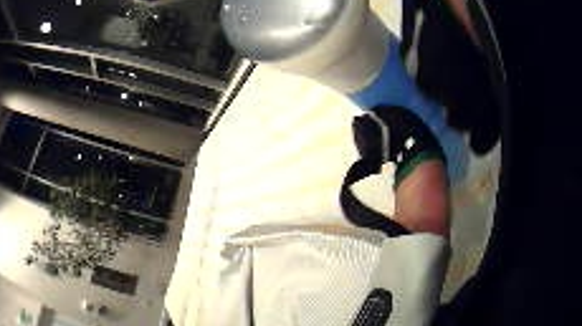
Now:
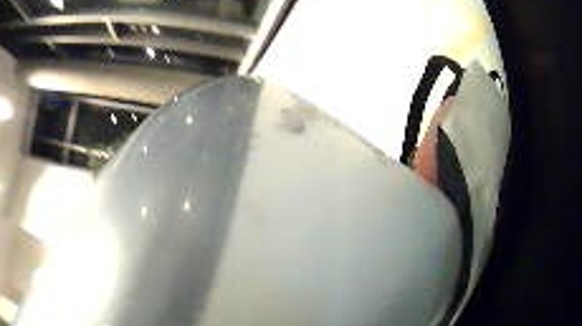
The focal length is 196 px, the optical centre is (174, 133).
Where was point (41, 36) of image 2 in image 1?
[24, 59]
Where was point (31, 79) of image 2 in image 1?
[5, 99]
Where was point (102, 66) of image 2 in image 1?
[77, 100]
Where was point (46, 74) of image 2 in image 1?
[21, 97]
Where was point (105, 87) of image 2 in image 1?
[76, 121]
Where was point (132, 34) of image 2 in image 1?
[112, 74]
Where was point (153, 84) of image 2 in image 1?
[124, 125]
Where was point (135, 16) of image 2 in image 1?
[117, 57]
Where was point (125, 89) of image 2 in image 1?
[96, 126]
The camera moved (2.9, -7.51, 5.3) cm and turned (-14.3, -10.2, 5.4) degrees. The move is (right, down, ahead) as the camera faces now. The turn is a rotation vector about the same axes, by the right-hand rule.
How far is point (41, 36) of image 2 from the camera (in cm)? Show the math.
Match in image 1: (24, 59)
Lens distortion: too large to triangulate
Depth ≈ 231.9 cm
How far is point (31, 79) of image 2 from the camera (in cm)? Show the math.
Match in image 1: (5, 99)
Lens distortion: too large to triangulate
Depth ≈ 250.1 cm
